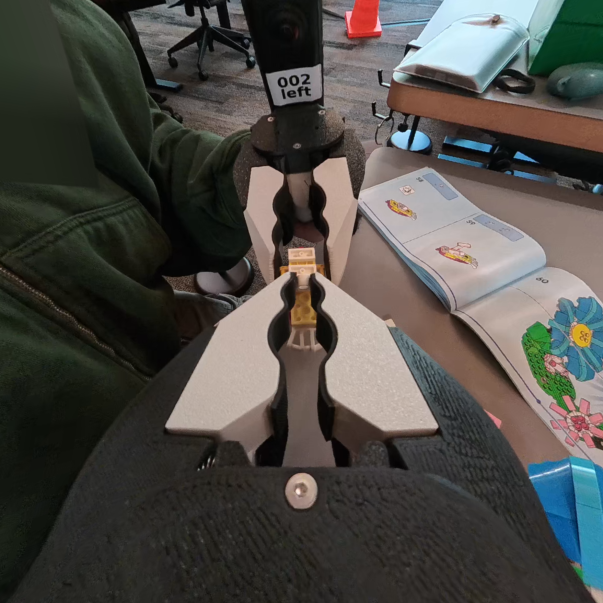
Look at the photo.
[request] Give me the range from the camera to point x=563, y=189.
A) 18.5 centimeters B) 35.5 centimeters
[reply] B
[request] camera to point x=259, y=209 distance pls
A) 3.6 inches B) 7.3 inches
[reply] B
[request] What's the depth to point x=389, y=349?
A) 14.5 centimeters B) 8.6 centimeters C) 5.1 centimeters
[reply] B
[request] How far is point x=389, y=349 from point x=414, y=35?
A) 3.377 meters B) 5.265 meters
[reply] A
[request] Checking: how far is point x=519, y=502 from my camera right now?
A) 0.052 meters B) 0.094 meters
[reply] A
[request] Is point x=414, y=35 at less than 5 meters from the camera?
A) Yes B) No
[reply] A
